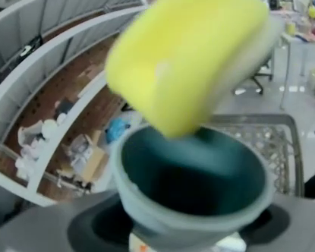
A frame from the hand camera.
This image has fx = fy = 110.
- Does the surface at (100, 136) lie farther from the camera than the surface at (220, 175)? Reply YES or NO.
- YES
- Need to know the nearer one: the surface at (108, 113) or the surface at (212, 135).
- the surface at (212, 135)
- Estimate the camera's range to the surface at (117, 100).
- 157.4 cm
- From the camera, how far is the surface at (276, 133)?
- 28.2 cm
